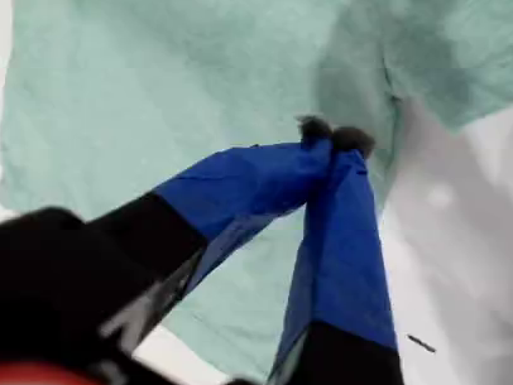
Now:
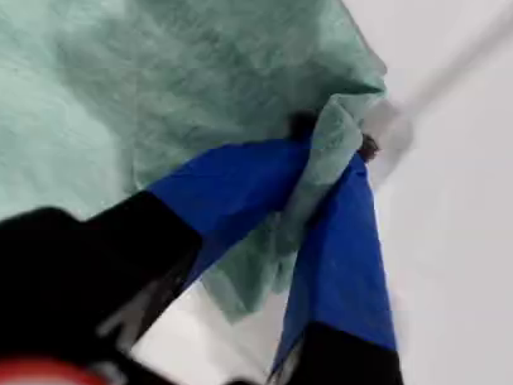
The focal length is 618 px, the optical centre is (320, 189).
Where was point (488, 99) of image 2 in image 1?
out of view
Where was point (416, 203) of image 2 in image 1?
out of view
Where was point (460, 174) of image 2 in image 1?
out of view
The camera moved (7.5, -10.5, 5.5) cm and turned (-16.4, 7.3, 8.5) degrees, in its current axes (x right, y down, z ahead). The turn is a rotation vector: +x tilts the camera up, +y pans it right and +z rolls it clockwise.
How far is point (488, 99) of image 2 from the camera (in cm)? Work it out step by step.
In image 1: out of view, so can't triangulate
Estimated depth: about 15.1 cm
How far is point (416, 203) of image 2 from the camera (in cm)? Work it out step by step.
In image 1: out of view, so can't triangulate
Estimated depth: about 17.2 cm
